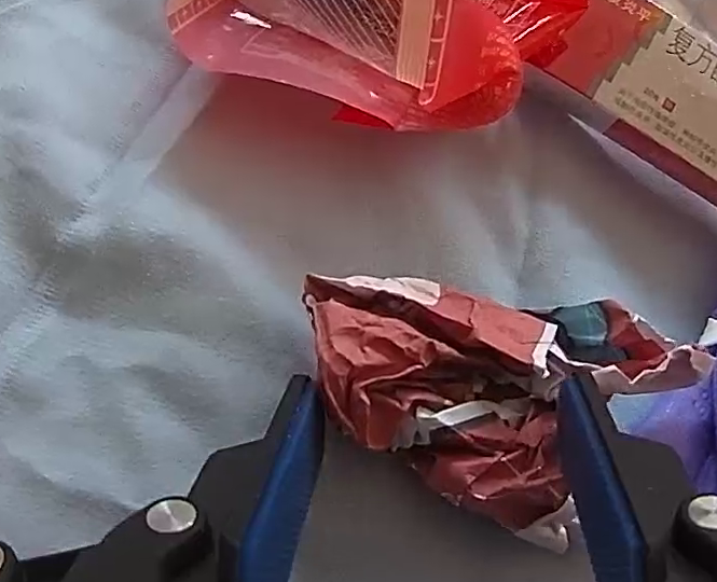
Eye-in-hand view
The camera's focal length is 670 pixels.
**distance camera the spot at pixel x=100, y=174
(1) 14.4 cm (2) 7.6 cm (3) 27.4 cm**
1

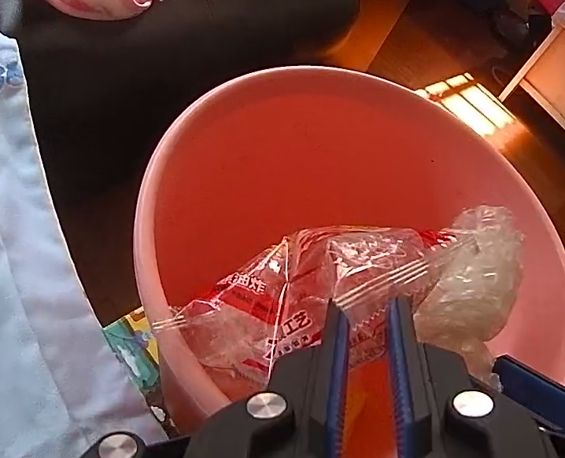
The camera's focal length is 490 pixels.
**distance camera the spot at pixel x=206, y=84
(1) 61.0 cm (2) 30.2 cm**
1

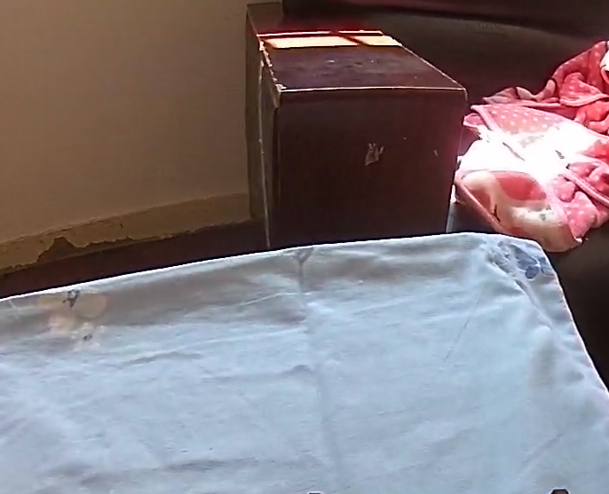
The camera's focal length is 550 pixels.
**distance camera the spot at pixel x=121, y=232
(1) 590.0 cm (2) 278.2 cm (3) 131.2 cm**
3

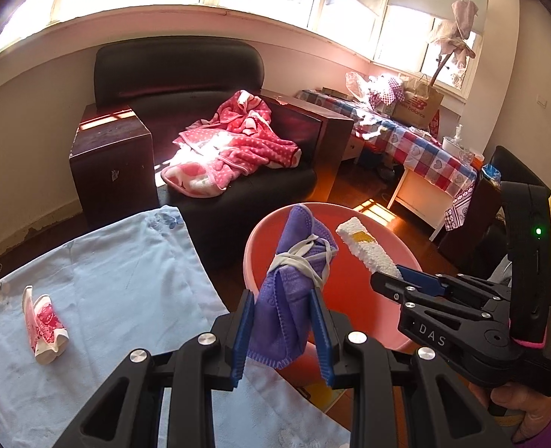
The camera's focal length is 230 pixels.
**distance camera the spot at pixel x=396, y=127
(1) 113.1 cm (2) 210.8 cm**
1

